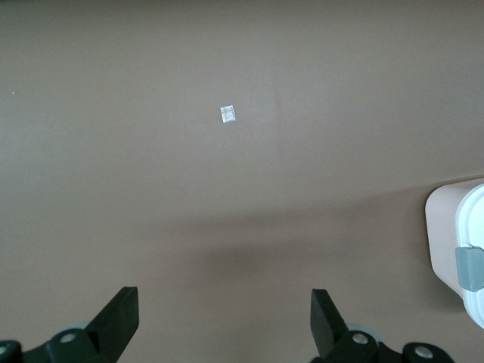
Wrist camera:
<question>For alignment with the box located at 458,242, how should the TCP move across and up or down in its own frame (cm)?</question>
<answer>32.6 cm to the right and 4.6 cm down</answer>
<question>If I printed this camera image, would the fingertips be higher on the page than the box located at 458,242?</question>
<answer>no</answer>
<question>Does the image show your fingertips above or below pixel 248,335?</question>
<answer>above</answer>
